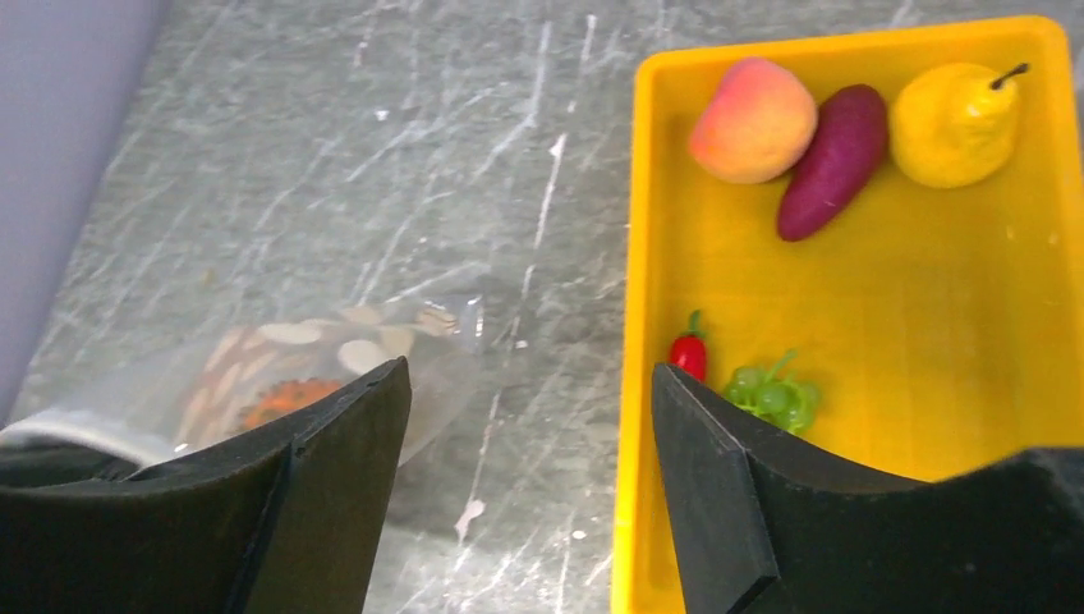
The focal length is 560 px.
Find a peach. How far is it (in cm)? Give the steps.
Location: (751, 137)
Opposite edges: (711, 100), (803, 153)
Apparent span = √((803 − 711)² + (153 − 100)²) = 106 px
Physical span ≈ 6.7 cm
Distance from the camera = focal length × physical span / apparent span = 560 × 6.7 / 106 = 35.4 cm
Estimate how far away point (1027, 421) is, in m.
0.318
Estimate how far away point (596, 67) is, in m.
0.461
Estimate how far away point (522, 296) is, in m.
0.435
